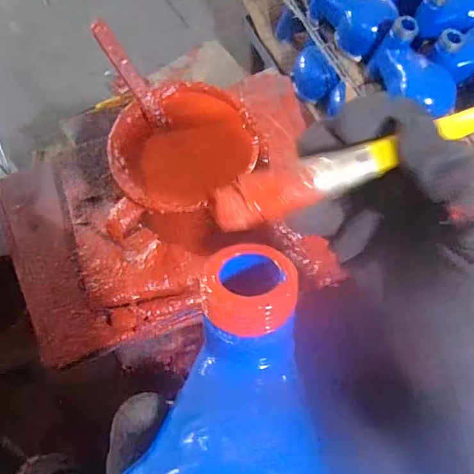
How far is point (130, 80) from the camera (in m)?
0.412
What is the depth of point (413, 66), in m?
0.578
